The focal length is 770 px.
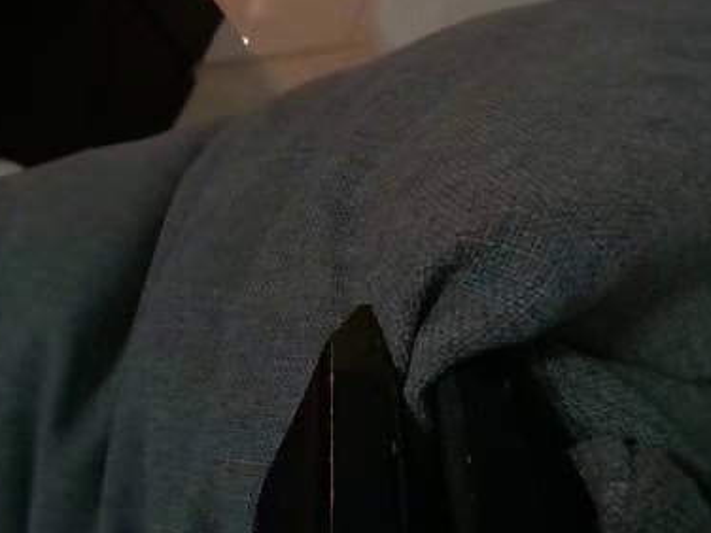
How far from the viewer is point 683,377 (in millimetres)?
106

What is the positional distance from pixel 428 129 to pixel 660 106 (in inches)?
1.51

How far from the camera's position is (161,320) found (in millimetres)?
152

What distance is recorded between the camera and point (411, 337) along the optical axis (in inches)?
3.59

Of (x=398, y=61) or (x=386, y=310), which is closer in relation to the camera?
(x=386, y=310)

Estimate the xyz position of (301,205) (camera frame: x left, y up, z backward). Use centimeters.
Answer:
(1.0, 1.2, -14.7)

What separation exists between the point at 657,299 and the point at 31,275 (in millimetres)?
132

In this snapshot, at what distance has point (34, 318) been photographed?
6.34 inches

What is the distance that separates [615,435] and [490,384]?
0.051 ft

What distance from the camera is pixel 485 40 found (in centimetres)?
17.1

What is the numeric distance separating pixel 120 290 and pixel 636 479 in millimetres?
120

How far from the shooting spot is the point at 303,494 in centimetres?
7.4

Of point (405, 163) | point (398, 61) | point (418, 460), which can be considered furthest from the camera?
point (398, 61)

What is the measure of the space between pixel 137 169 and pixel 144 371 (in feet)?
0.242

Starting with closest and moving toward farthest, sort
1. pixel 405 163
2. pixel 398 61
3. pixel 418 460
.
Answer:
pixel 418 460
pixel 405 163
pixel 398 61

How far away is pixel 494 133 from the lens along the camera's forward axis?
0.116m

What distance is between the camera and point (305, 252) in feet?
0.437

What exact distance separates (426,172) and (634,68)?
0.046 meters

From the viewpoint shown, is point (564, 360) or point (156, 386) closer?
point (564, 360)

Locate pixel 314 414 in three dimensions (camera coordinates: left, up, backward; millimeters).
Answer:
(4, -16, -83)

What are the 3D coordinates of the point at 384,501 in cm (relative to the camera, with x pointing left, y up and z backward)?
(-0.3, -2.1, -7.1)

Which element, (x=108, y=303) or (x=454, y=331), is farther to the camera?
(x=108, y=303)

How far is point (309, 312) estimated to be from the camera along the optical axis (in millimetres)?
121
